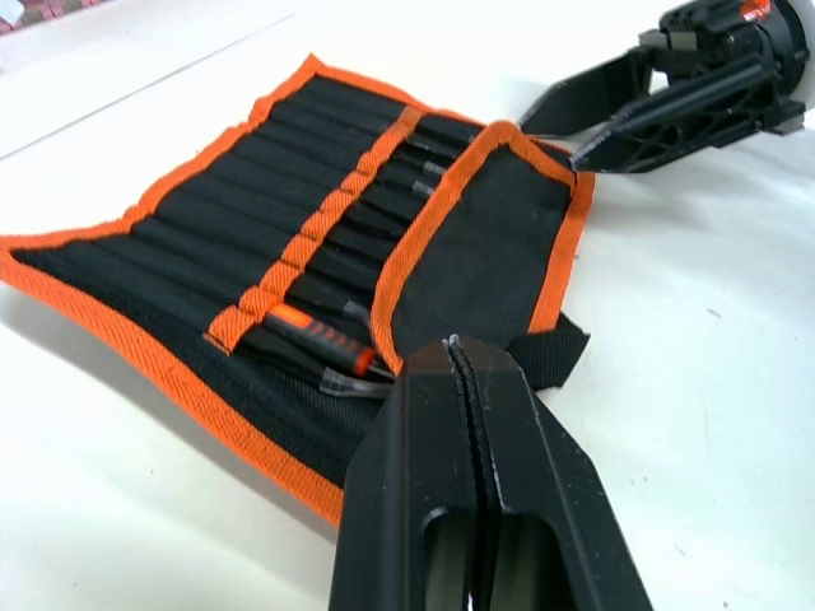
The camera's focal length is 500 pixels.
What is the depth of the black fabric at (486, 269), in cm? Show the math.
Actual size: about 4.7 cm
Endpoints: (433, 238), (537, 300)
Size in pixels = sqrt((537 - 433)^2 + (300 - 238)^2) = 121 px
Distance = focal length * actual size / size in pixels = 500 * 4.7 / 121 = 19.4 cm
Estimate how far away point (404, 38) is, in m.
0.339
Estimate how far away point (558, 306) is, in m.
0.184
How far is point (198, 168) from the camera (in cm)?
21.7
